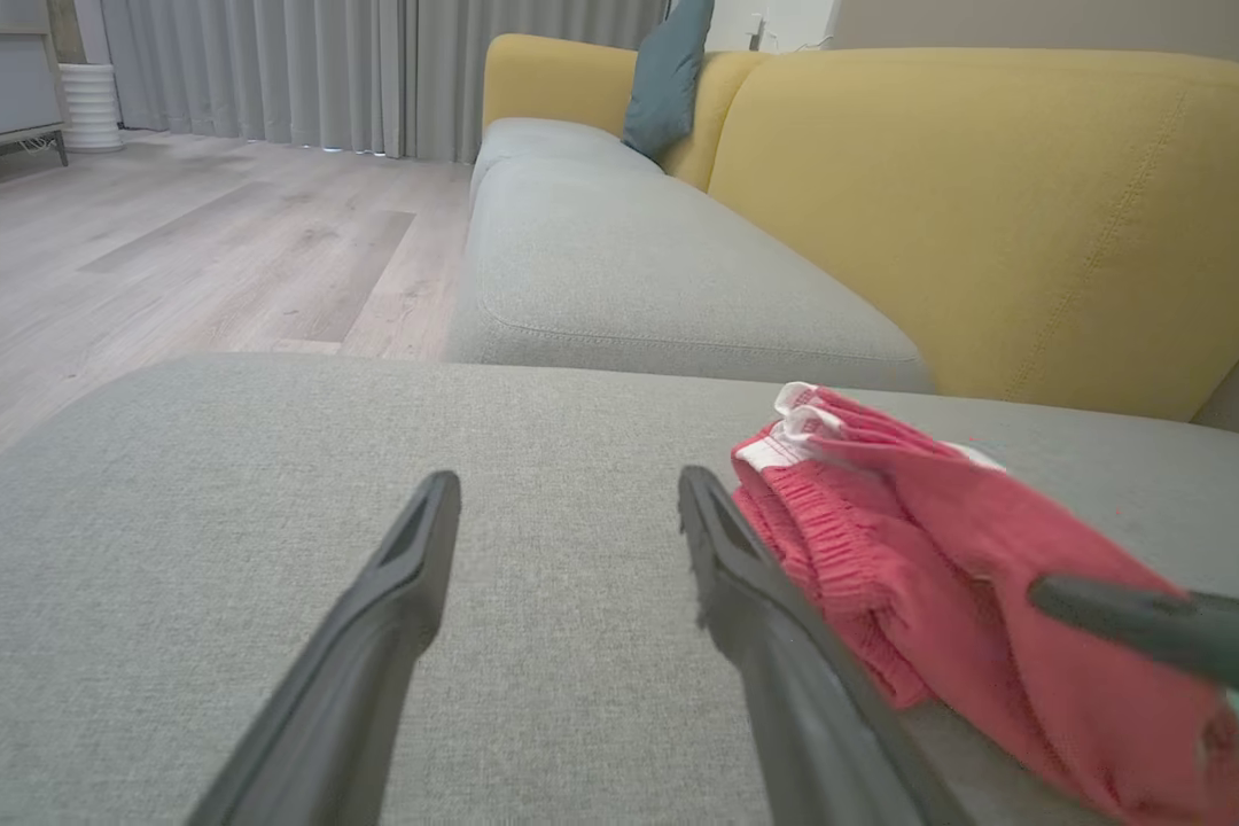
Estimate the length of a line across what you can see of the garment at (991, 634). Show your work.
True size: about 6.8 cm
Edges: (948, 704), (1068, 513)
Size in pixels = sqrt((1068 - 948)^2 + (704 - 513)^2) = 226 px
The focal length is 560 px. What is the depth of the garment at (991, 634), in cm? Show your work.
Depth = focal length * true size / size in pixels = 560 * 6.8 / 226 = 16.8 cm
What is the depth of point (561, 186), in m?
1.069
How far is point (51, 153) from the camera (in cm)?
236.8
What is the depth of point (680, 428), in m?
0.351
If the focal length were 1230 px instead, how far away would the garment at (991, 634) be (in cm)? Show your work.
Depth = focal length * true size / size in pixels = 1230 * 6.8 / 226 = 37.0 cm
